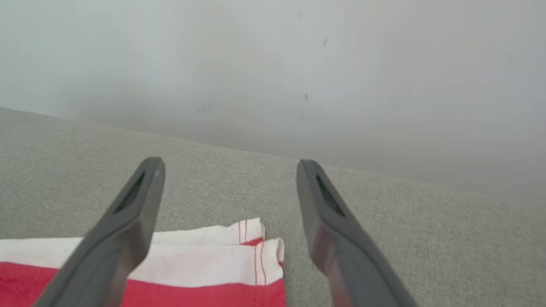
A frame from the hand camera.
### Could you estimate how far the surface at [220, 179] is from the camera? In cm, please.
28.9 cm

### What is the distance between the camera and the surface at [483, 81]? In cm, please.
41.5 cm

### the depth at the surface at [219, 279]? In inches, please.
8.3 in

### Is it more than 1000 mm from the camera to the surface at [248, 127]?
No

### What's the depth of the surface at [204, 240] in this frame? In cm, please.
23.5 cm

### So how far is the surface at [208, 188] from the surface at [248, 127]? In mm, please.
340 mm

